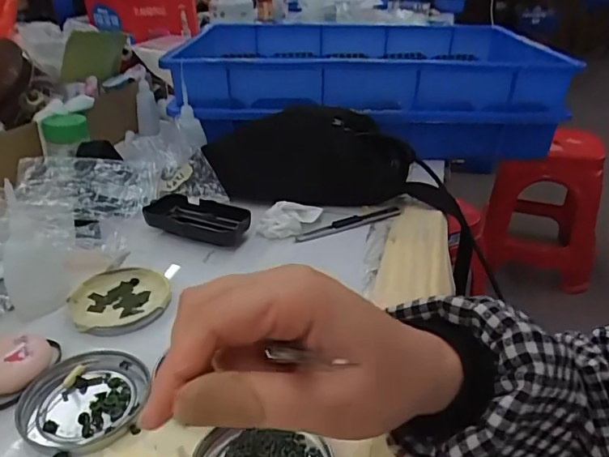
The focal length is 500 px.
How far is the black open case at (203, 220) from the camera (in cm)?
52.0
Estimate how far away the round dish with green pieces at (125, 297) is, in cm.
41.8
